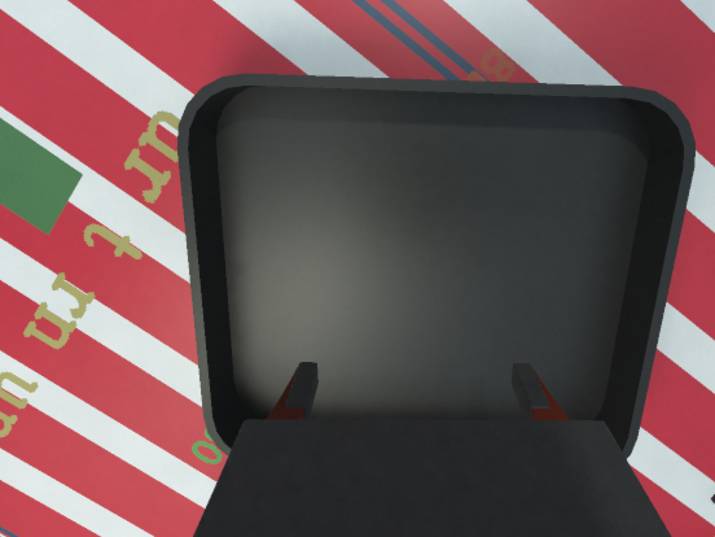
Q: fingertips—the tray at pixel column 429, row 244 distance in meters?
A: 0.078 meters.
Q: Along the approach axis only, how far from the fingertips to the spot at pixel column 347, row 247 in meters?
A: 0.077 meters.
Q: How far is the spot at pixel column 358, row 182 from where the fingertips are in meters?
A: 0.092 meters.
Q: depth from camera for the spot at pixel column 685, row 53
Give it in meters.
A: 0.200 meters.
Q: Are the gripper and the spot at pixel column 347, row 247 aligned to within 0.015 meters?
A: Nope.
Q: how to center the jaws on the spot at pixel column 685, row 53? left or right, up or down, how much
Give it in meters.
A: Right by 0.109 meters, up by 0.096 meters.
